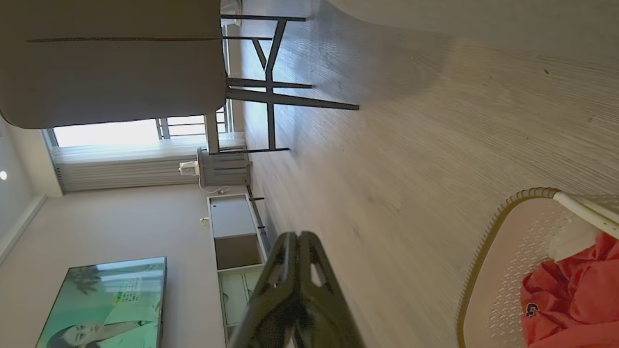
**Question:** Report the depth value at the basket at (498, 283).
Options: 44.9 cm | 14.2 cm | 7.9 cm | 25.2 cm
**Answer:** 44.9 cm

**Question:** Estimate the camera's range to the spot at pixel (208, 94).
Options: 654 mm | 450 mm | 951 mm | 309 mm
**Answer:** 951 mm

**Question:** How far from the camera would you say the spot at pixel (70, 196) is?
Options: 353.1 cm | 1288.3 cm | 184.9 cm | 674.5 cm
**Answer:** 353.1 cm

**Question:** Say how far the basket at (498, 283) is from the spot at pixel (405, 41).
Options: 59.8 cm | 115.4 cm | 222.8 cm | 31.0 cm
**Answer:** 59.8 cm

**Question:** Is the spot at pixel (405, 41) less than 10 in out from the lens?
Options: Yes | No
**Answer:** No

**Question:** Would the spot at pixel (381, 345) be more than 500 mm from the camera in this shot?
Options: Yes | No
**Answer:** Yes

